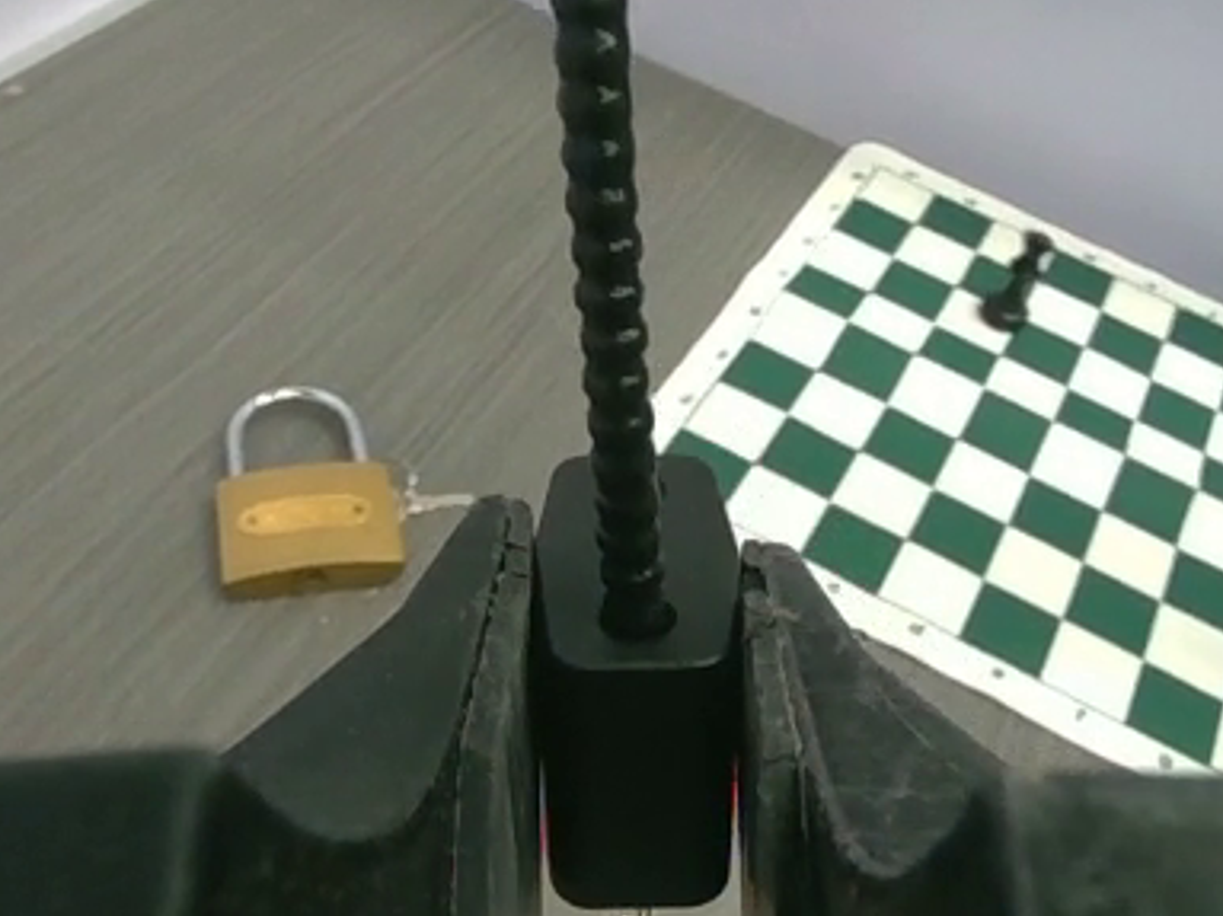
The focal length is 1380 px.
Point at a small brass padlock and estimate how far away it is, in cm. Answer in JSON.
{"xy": [304, 518], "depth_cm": 52.6}
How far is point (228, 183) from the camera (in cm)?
68.0
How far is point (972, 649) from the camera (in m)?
0.572
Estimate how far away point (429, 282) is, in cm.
66.1
